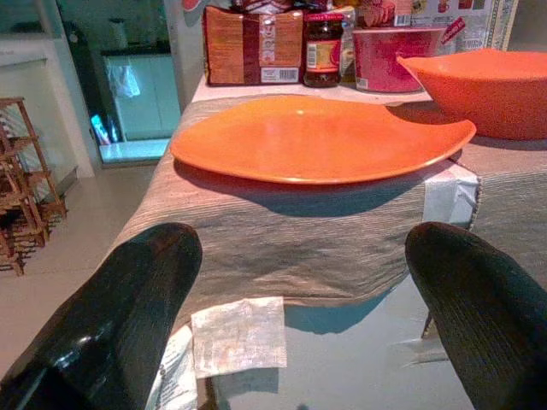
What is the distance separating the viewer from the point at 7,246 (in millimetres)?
1265

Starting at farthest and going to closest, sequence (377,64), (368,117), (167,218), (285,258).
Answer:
(377,64) → (368,117) → (285,258) → (167,218)

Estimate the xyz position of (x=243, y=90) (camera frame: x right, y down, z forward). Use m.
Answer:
(-0.057, -0.188, 0.571)

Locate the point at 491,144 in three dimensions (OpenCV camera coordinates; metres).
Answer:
(0.174, -0.049, 0.282)

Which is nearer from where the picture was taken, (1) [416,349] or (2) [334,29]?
(1) [416,349]

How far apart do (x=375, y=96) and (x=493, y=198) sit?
0.290 m

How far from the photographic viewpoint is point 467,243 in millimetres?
81

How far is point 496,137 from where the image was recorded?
298mm

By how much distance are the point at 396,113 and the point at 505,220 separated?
0.143 meters

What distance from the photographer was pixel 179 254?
8.8 cm

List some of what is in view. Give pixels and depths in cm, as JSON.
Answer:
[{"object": "orange plate", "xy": [320, 141], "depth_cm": 29.8}, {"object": "paper tag", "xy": [238, 334], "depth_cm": 26.3}]

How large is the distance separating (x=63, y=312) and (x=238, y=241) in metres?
0.163

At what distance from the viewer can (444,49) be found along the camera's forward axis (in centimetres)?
55.8

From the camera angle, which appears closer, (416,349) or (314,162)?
(314,162)

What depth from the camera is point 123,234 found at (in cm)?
19.7

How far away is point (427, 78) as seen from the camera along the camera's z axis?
283 millimetres

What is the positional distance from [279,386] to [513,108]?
0.319m

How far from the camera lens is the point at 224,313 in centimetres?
25.5
